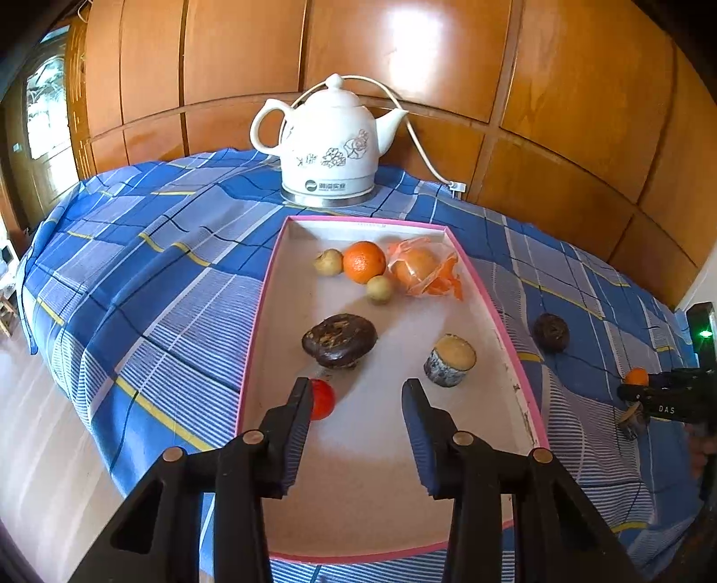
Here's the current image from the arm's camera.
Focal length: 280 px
Guess how far the dark brown fruit near (339, 340) is from the lens. Round it.
I'd say 17 cm.
Camera distance of the pink-rimmed tray near (262, 310)? Round it.
It's 20 cm away.
What's the distance from my viewpoint to the surface at (562, 401)? Round it.
The surface at (562, 401) sits about 17 cm away.
How much distance lies between the white ceramic kettle near (330, 144) and the small red fruit near (324, 399), point to point? Round it.
Just about 31 cm.
